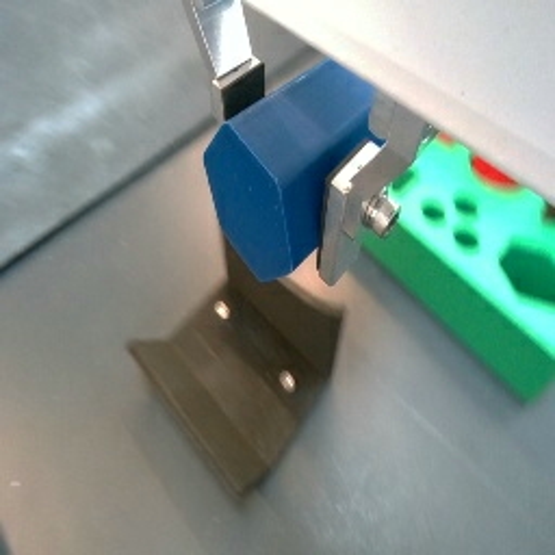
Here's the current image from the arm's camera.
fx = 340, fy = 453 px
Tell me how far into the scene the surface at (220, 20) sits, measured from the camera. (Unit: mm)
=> That's 129 millimeters.
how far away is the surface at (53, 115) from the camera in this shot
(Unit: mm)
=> I'd estimate 358 millimeters.
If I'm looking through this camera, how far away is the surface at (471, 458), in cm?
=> Around 24.6 centimeters.
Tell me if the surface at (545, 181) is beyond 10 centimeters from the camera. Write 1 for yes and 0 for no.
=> 0
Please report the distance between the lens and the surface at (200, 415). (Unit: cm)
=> It's roughly 23.7 centimeters from the lens.
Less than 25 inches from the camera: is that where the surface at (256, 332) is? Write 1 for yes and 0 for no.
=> 1
